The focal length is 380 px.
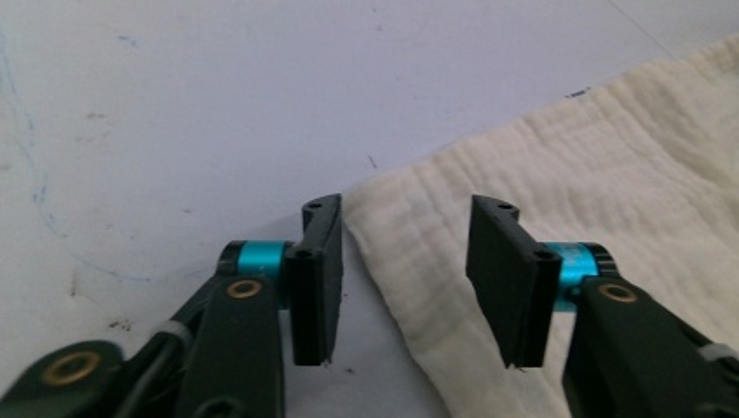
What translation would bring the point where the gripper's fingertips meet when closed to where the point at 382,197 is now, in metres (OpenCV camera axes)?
(-0.005, -0.011, 0.010)

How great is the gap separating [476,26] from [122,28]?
15.1 cm

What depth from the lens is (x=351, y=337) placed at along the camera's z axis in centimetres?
10.2

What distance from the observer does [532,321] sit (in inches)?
2.82

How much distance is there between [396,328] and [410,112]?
8.2 centimetres

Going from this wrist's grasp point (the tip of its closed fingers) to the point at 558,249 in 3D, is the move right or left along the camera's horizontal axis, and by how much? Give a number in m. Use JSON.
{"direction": "right", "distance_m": 0.031}

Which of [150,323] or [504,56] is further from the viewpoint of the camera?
[504,56]

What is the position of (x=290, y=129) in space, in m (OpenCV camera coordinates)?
(-0.027, -0.027, 0.130)

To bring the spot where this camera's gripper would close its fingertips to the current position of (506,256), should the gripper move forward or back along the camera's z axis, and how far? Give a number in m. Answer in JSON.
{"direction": "back", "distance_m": 0.034}

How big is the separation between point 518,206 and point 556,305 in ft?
0.191

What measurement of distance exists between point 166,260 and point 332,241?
0.052 meters

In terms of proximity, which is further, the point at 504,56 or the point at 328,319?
the point at 504,56

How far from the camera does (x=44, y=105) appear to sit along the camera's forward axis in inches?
4.54

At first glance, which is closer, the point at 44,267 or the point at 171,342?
the point at 171,342

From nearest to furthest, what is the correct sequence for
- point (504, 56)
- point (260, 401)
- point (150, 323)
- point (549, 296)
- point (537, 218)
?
1. point (260, 401)
2. point (549, 296)
3. point (150, 323)
4. point (537, 218)
5. point (504, 56)

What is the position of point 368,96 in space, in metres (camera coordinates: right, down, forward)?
(0.000, -0.043, 0.145)

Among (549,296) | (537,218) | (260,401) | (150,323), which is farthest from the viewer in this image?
(537,218)

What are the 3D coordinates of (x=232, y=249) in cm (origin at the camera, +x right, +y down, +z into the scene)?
(-2.8, 0.8, 7.8)

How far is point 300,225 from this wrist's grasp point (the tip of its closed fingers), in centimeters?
3.1

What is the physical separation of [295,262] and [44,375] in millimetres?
38

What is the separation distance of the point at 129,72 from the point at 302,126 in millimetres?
61

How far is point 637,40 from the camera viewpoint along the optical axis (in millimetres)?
209

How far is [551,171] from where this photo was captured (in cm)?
14.7

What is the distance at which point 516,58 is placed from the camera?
0.582 ft

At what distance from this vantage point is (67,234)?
0.325ft

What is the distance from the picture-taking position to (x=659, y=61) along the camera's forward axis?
0.200 meters

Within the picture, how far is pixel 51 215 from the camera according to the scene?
101 millimetres
